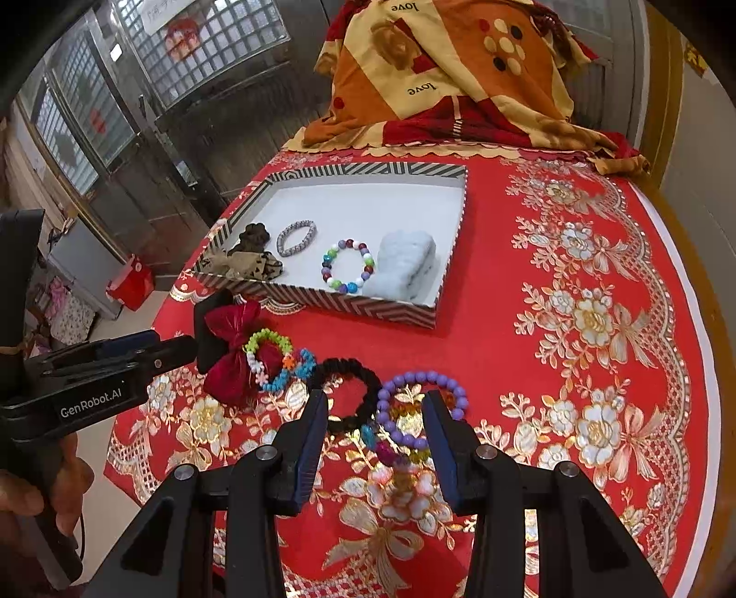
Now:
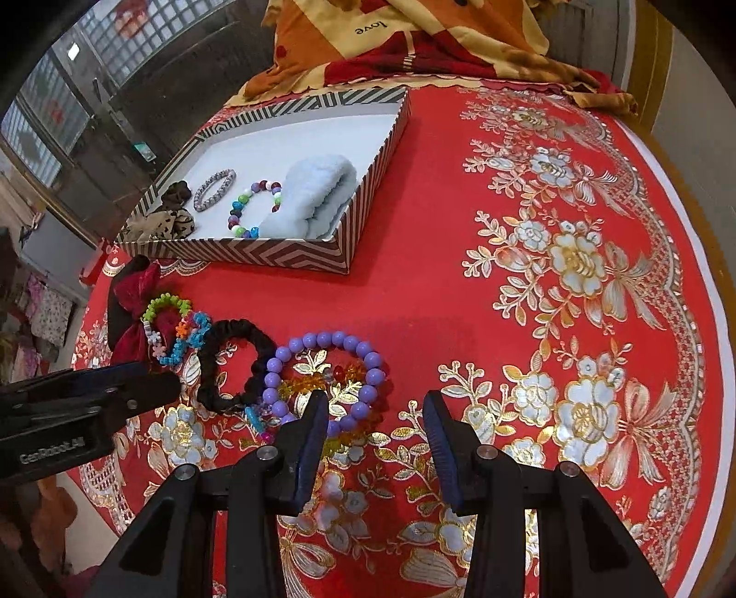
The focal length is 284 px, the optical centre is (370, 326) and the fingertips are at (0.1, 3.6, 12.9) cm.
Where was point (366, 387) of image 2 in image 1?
[456, 410]
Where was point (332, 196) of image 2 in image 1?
[422, 267]
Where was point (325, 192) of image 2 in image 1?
[419, 264]
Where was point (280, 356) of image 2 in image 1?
[388, 388]
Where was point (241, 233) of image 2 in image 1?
[337, 286]
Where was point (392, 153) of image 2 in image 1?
[460, 230]
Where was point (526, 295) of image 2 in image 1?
[557, 347]
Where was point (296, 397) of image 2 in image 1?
[398, 418]
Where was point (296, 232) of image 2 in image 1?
[400, 295]
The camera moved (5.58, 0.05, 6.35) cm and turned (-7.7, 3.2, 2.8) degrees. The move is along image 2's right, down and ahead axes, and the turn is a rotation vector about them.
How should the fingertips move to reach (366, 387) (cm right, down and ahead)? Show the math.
Match in image 1: (456, 410)
Lens distortion: too large to triangulate
Depth ≈ 13.8 cm
Right of the camera = (x - centre x) * depth / focal length = (366 - 370) * 13.8 / 284 = -0.2 cm
Down from the camera = (y - centre y) * depth / focal length = (387 - 326) * 13.8 / 284 = 3.0 cm
Offset = (right, down, depth) - fingertips = (-0.2, 3.0, 13.8) - (0.1, 3.6, 12.9) = (-0.3, -0.6, 0.9) cm
Between the fingers? maybe
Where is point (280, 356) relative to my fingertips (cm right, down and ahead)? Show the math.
Match in image 1: (388, 388)
Lens distortion: small
Without the rotation = (388, 388) rotated by (7.7, -3.2, -2.8) degrees = (374, 348)
Disparity in x = 374 - 280 = 94 px
Pixels from centre = 374 - 370 = 4 px
Depth = (focal length * move right - pixels from centre * move ahead) / disparity = (284 * 5.58 - 4 * 6.35) / 94 = (1584.72 - 25.4) / 94 = 1559.32 / 94 = 16.6 cm
Right of the camera ≈ -5.4 cm
Down from the camera ≈ 1.8 cm
Offset = (right, down, depth) - fingertips = (-5.4, 1.8, 16.6) - (0.1, 3.6, 12.9) = (-5.5, -1.8, 3.7) cm
Between the fingers? no
